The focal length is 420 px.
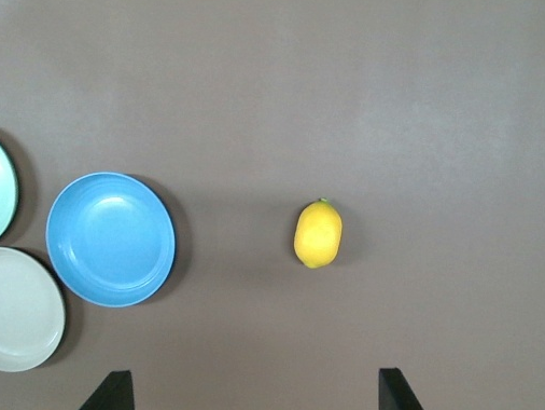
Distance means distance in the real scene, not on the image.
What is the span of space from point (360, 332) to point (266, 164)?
27.3 cm

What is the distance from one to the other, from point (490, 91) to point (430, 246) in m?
0.215

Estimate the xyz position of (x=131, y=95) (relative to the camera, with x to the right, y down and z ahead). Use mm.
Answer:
(-200, -156, 606)

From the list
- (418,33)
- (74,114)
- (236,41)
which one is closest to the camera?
(418,33)

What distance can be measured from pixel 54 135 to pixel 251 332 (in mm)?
414

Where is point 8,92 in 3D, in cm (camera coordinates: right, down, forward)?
(-39.4, -16.7, 63.6)

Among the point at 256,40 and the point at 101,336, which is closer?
the point at 256,40

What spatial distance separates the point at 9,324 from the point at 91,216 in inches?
8.96

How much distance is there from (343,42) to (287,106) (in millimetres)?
110

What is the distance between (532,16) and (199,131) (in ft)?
1.485

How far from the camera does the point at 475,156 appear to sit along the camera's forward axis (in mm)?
539

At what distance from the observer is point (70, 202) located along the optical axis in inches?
24.25

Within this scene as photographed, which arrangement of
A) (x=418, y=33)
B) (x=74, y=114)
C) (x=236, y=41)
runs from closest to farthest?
(x=418, y=33)
(x=236, y=41)
(x=74, y=114)

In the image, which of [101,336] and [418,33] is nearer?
[418,33]

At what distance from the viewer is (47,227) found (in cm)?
61.4

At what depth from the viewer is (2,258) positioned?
0.643 metres

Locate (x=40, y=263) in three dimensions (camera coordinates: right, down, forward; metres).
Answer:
(-0.358, 0.091, 0.646)

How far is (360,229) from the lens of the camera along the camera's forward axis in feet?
1.876

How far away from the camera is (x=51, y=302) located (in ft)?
2.098

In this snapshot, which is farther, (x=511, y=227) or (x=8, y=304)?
(x=8, y=304)

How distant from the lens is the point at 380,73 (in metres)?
0.550

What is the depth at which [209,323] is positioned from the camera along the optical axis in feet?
2.027

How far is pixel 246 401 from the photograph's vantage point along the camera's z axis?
61.9cm
